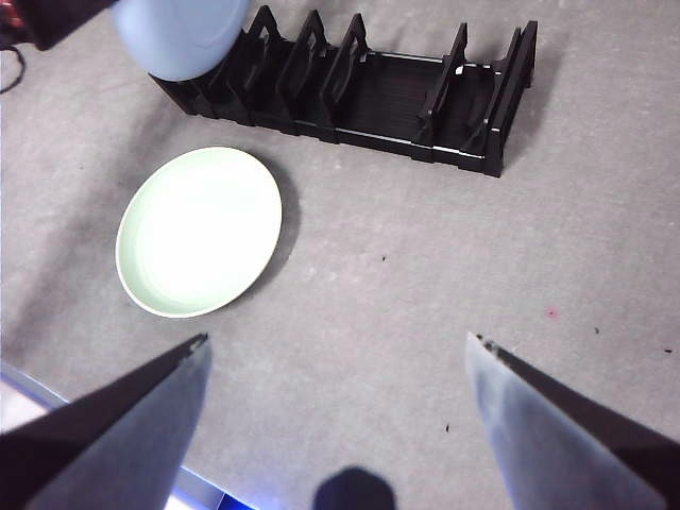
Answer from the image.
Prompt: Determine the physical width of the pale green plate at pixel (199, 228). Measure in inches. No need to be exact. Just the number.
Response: 8

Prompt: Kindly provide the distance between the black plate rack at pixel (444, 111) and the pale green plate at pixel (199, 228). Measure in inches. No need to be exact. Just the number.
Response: 12

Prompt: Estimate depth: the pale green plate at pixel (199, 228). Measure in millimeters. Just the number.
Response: 553

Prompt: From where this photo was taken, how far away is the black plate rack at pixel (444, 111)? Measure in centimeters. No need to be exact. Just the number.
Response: 50

